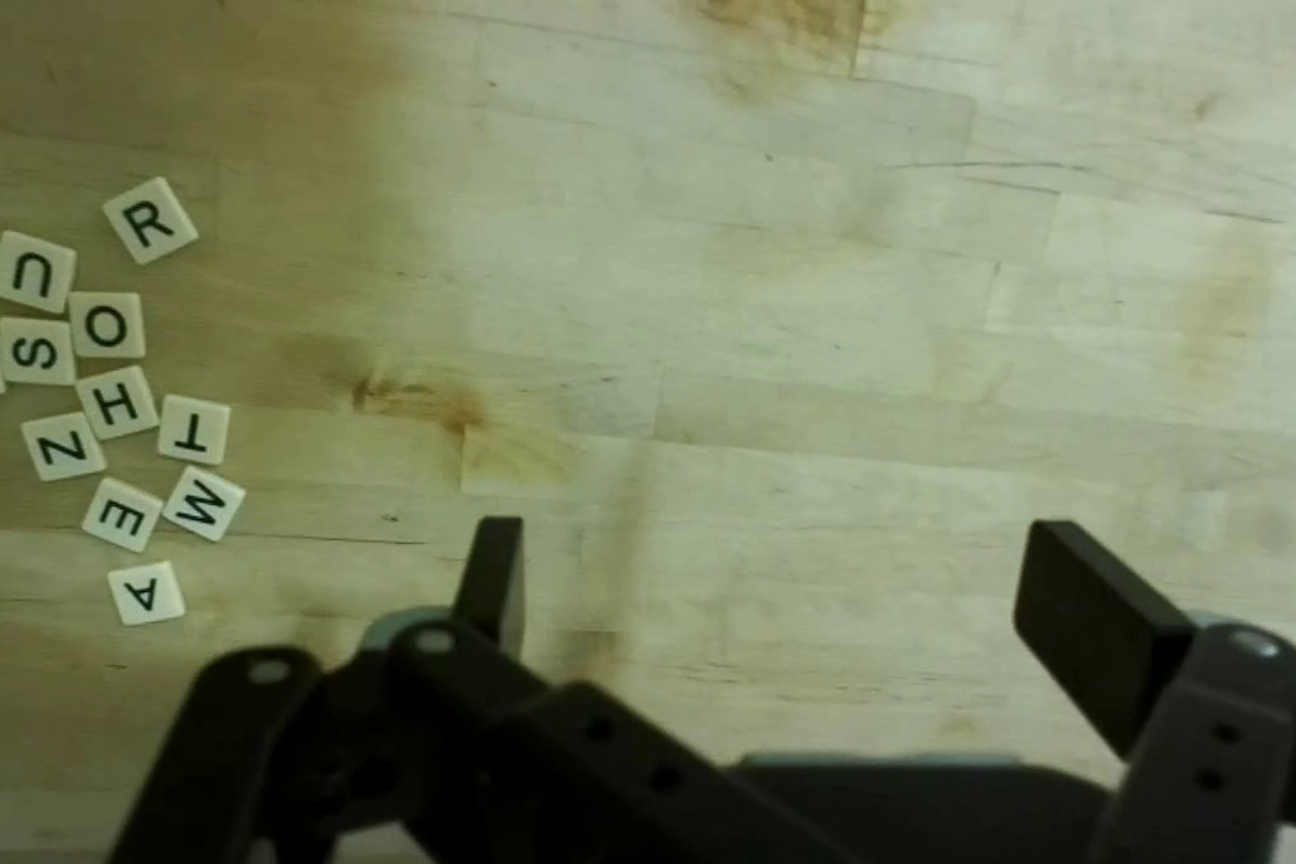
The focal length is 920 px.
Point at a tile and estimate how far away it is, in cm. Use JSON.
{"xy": [153, 224], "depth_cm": 25.8}
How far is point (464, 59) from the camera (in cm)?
25.9
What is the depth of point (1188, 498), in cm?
33.1
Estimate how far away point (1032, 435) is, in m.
0.32
